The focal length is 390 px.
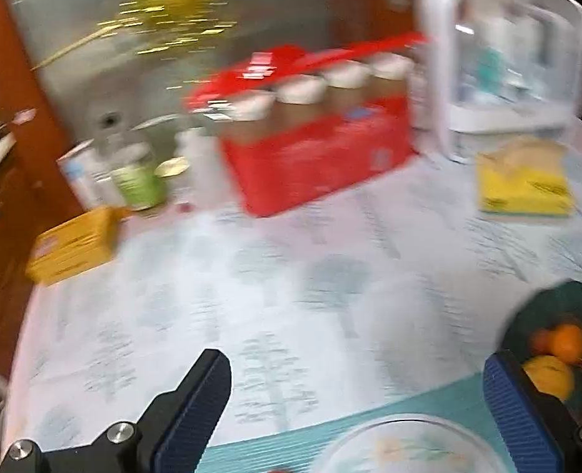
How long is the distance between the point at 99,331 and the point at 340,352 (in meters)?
0.353

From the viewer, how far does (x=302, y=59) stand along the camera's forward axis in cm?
45.2

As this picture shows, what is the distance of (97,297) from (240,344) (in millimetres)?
276

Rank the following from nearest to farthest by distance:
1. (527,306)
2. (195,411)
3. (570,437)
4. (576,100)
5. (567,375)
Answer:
(570,437)
(195,411)
(567,375)
(527,306)
(576,100)

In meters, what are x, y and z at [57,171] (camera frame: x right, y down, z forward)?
(-0.469, -0.130, 0.658)

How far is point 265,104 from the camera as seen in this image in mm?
453

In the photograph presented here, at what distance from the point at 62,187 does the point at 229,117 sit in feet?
1.497

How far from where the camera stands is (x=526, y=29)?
1.570 ft

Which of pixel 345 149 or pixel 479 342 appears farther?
pixel 345 149

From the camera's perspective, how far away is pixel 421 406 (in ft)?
1.111

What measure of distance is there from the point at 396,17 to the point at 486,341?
54.5 cm

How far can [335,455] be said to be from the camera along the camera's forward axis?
0.326m

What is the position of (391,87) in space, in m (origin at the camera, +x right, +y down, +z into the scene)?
(0.130, -0.204, 0.481)

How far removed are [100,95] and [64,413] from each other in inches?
20.57

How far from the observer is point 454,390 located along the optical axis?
1.115 feet

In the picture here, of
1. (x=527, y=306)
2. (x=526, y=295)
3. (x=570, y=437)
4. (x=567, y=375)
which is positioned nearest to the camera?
(x=570, y=437)

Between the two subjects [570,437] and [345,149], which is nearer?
[570,437]

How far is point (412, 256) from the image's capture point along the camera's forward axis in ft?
1.540

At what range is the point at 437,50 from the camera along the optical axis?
0.463m

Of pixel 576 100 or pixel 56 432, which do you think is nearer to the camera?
pixel 56 432

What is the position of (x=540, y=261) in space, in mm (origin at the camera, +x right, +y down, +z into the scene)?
(313, 29, 413)

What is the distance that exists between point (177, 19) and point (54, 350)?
1.817ft

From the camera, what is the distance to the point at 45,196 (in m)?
0.698
